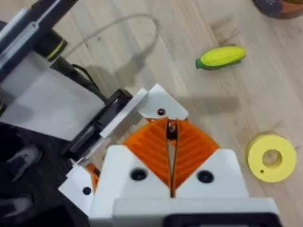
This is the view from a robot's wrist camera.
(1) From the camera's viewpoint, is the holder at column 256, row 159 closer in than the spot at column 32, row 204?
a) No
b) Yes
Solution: b
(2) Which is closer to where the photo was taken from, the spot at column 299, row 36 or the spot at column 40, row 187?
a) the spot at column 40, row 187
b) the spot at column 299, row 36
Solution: b
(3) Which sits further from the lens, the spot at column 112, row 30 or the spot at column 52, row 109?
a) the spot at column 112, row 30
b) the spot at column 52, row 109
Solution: a
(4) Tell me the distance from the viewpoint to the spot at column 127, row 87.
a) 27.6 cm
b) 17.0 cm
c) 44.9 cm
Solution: c
